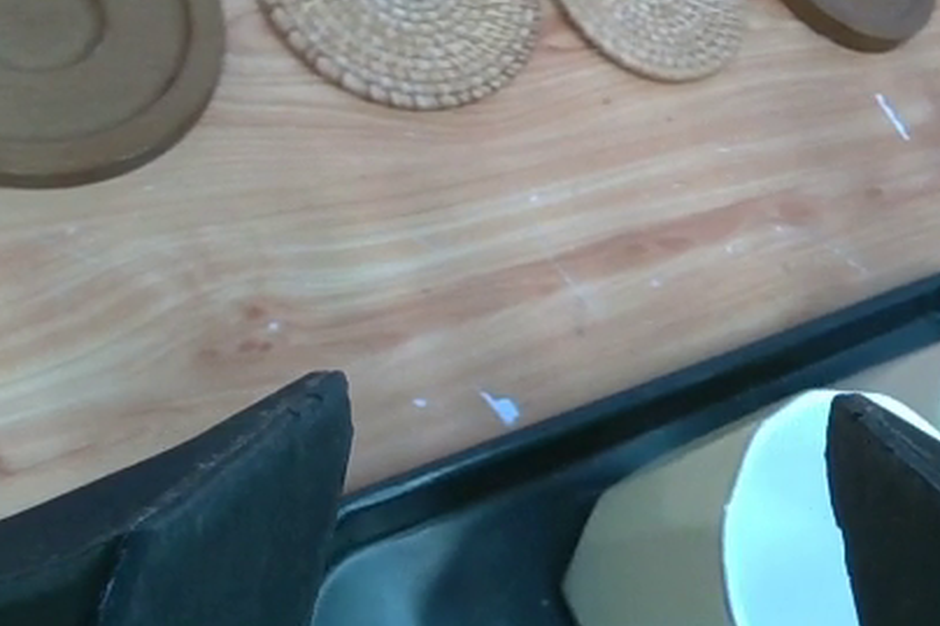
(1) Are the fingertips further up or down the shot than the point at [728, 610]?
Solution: up
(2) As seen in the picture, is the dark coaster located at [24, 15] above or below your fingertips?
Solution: above
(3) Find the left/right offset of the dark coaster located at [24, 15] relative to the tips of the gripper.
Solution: 17.3 centimetres left
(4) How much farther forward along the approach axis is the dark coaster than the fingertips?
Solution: approximately 15.2 centimetres
